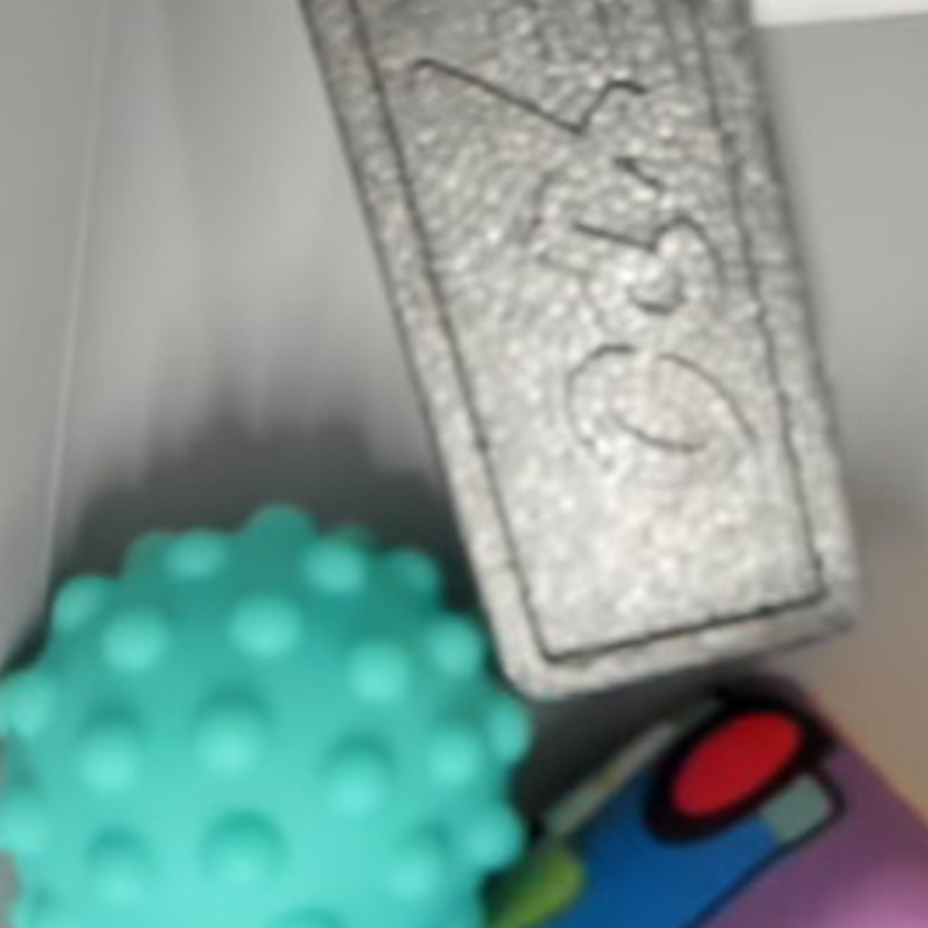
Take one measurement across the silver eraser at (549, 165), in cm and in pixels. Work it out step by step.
Physical size ≈ 4.8 cm
Opposite edges: (370, 211), (760, 112)
Size in the image = √((760 − 370)² + (211 − 112)²) = 402 px
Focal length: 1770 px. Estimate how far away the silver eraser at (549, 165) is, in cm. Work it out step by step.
Distance = focal length × physical size ÷ size in the image = 1770 × 4.8 ÷ 402 = 21.1 cm
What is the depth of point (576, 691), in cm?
23.6
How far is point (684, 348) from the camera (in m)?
0.223
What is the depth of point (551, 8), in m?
0.206
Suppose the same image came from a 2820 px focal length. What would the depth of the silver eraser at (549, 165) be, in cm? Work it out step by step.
Distance = focal length × physical size ÷ size in the image = 2820 × 4.8 ÷ 402 = 33.7 cm
